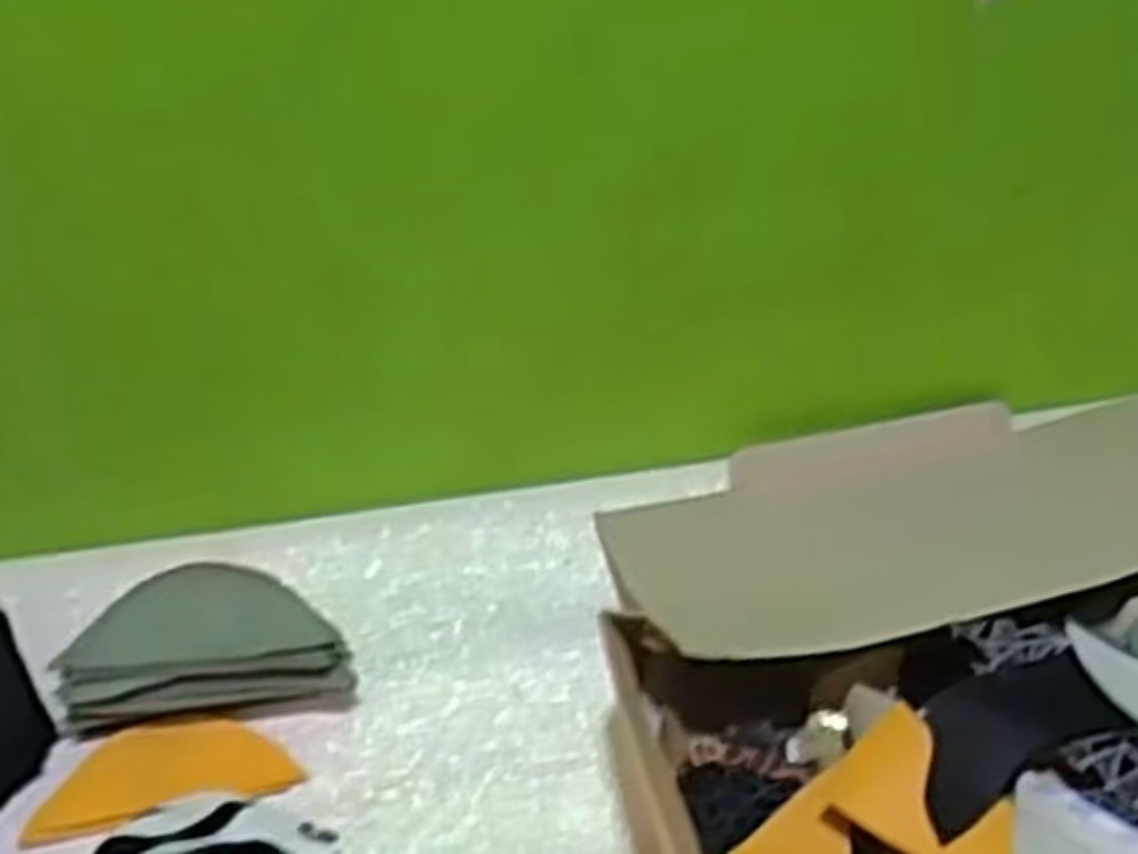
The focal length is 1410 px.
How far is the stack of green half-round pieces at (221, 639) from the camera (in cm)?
64.2
